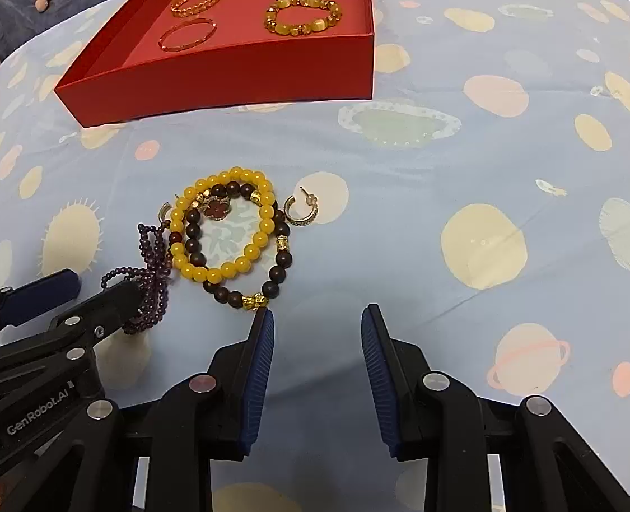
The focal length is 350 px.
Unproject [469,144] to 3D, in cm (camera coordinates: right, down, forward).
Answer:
(9.0, -6.4, 18.0)

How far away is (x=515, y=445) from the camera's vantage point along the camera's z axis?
64 millimetres

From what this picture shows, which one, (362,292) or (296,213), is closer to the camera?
(362,292)

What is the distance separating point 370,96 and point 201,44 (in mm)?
174

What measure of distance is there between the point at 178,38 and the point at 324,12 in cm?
14.3

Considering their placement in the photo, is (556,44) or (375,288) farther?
(556,44)

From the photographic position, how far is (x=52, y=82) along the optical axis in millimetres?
289

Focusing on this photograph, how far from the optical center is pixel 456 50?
0.703ft

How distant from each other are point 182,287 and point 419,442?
0.459 ft

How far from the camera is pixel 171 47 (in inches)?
10.14

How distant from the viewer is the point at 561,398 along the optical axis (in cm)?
12.3

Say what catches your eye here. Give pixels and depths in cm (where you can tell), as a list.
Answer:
- red tray (224,85): 19.6 cm
- purple bead strand (152,247)
- dark brown bead bracelet (283,259)
- yellow bead bracelet (224,273)

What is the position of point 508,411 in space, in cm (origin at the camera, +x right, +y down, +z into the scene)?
(4.9, 4.1, 7.3)

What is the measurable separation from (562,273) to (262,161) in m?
0.176

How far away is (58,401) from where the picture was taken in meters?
0.079

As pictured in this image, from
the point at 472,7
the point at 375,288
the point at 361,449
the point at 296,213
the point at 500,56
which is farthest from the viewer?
the point at 472,7

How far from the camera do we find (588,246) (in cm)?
14.7

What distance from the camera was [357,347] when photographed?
14.8cm
